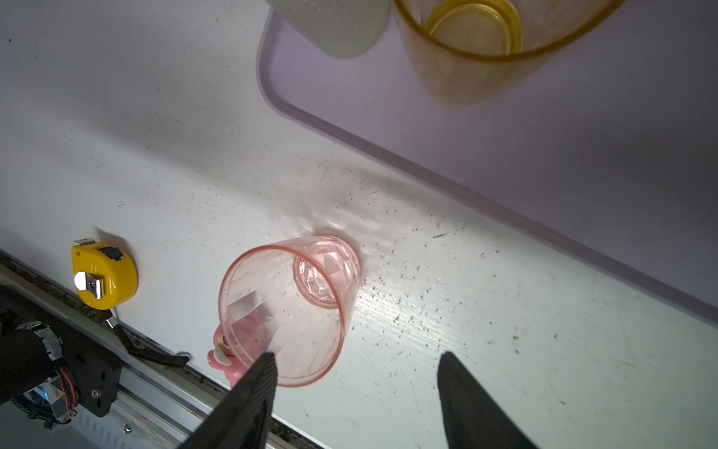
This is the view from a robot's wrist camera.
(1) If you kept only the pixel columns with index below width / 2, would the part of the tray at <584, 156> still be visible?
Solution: No
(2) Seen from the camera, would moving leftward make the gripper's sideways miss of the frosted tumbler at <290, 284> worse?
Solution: No
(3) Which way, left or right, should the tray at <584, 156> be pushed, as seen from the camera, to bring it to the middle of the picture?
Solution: Left
